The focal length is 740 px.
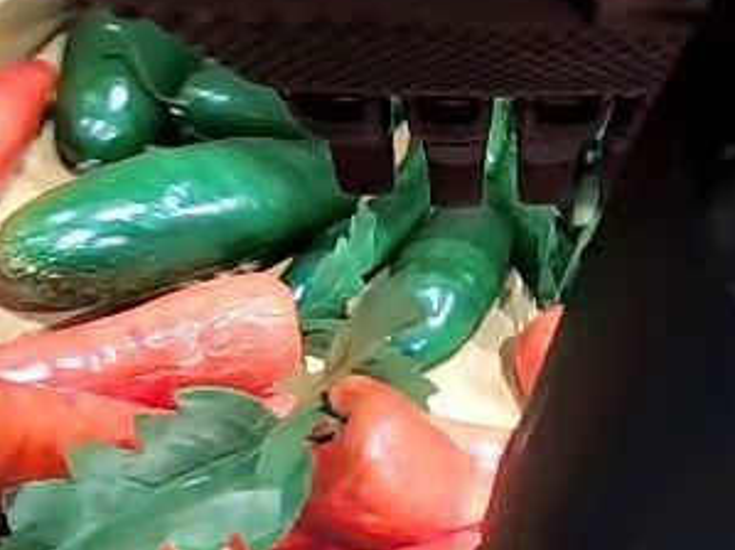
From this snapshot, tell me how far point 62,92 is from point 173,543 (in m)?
0.199

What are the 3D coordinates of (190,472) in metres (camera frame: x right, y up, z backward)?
(-0.037, -0.043, -0.171)

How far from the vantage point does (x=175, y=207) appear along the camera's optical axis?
262mm

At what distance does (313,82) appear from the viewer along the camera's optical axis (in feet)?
0.287

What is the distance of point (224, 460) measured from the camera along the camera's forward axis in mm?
174

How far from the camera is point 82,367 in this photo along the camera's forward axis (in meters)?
0.209

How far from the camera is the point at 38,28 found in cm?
29.7

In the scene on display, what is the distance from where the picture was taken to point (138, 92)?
0.308 meters

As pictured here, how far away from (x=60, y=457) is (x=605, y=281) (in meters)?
0.150

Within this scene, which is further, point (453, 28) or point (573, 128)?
point (573, 128)

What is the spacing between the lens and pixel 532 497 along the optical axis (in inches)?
2.67

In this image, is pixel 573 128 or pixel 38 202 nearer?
pixel 573 128

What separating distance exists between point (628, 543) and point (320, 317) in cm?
21.5

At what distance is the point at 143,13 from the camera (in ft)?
0.224

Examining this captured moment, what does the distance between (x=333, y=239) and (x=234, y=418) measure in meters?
0.125

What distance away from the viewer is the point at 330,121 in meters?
0.135

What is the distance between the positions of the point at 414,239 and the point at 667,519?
27.2 centimetres

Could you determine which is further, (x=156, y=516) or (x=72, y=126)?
(x=72, y=126)

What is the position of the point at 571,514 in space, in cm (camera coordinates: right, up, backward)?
(1.8, -2.1, -6.3)

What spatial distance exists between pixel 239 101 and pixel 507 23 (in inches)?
10.69

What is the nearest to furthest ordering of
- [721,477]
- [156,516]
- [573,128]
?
1. [721,477]
2. [573,128]
3. [156,516]

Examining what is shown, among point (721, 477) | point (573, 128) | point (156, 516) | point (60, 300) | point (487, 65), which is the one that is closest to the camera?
point (721, 477)

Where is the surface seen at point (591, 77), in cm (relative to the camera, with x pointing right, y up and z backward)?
(2.3, 2.0, -7.3)
